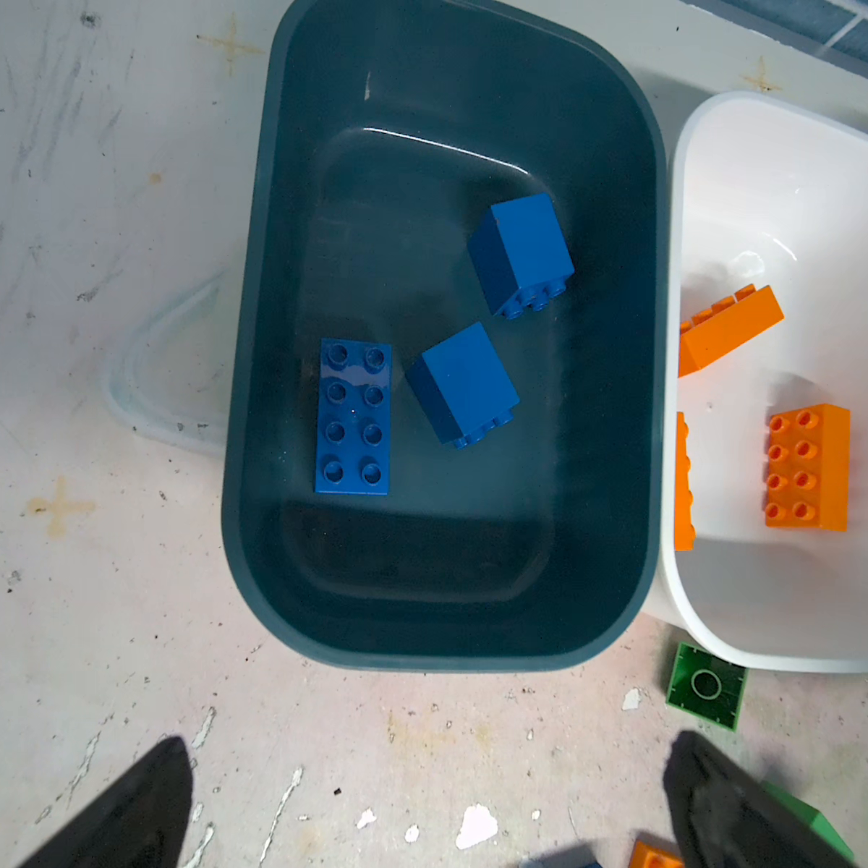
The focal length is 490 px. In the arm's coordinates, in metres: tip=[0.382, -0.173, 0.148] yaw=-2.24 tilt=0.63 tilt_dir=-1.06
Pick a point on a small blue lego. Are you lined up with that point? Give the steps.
Small blue lego: at (456, 377)
Going straight down, the gripper lands at: (364, 659)
Gap right in the image ≈ 0.044 m
Gap up in the image ≈ 0.101 m
Image right, in the arm's axes = (cos(yaw), sin(yaw)) = (cos(-2.24), sin(-2.24)) = (-0.620, -0.784)
Image up, in the arm's axes = (-sin(yaw), cos(yaw)) = (0.784, -0.620)
Move = gap right × image right + gap up × image up = 0.044 × (-0.620, -0.784) + 0.101 × (0.784, -0.620) = (0.052, -0.097) m
Goal = tip + move = (0.382, -0.173) + (0.052, -0.097) = (0.434, -0.270) m
Distance to move = √(0.052² + (-0.097)²) = 0.110 m
Lined up (within 0.02 m)? 0.110 ≥ 0.02, so no
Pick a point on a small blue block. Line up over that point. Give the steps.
Small blue block: at (355, 366)
Going straight down, the gripper lands at: (364, 659)
Gap right in the image ≈ 0.002 m
Gap up in the image ≈ 0.106 m
Image right, in the arm's axes = (cos(yaw), sin(yaw)) = (cos(-2.24), sin(-2.24)) = (-0.620, -0.784)
Image up, in the arm's axes = (-sin(yaw), cos(yaw)) = (0.784, -0.620)
Move = gap right × image right + gap up × image up = 0.002 × (-0.620, -0.784) + 0.106 × (0.784, -0.620) = (0.082, -0.067) m
Goal = tip + move = (0.382, -0.173) + (0.082, -0.067) = (0.464, -0.240) m
Distance to move = √(0.082² + (-0.067)²) = 0.106 m
Lined up to begin with (within 0.02 m)? 0.106 ≥ 0.02, so no
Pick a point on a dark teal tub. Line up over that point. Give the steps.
Dark teal tub: at (437, 110)
Going straight down, the gripper lands at: (364, 659)
Gap right in the image ≈ 0.040 m
Gap up in the image ≈ 0.228 m
Image right, in the arm's axes = (cos(yaw), sin(yaw)) = (cos(-2.24), sin(-2.24)) = (-0.620, -0.784)
Image up, in the arm's axes = (-sin(yaw), cos(yaw)) = (0.784, -0.620)
Move = gap right × image right + gap up × image up = 0.040 × (-0.620, -0.784) + 0.228 × (0.784, -0.620) = (0.154, -0.173) m
Goal = tip + move = (0.382, -0.173) + (0.154, -0.173) = (0.536, -0.346) m
Distance to move = √(0.154² + (-0.173)²) = 0.232 m
Lined up to begin with (within 0.02 m)? 0.232 ≥ 0.02, so no
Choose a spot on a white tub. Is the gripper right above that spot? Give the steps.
White tub: at (799, 206)
Going straight down, the gripper lands at: (364, 659)
Gap right in the image ≈ 0.245 m
Gap up in the image ≈ 0.206 m
Image right, in the arm's axes = (cos(yaw), sin(yaw)) = (cos(-2.24), sin(-2.24)) = (-0.620, -0.784)
Image up, in the arm's axes = (-sin(yaw), cos(yaw)) = (0.784, -0.620)
Move = gap right × image right + gap up × image up = 0.245 × (-0.620, -0.784) + 0.206 × (0.784, -0.620) = (0.010, -0.320) m
Goal = tip + move = (0.382, -0.173) + (0.010, -0.320) = (0.392, -0.493) m
Distance to move = √(0.010² + (-0.320)²) = 0.320 m
Lined up (within 0.02 m)? 0.320 ≥ 0.02, so no
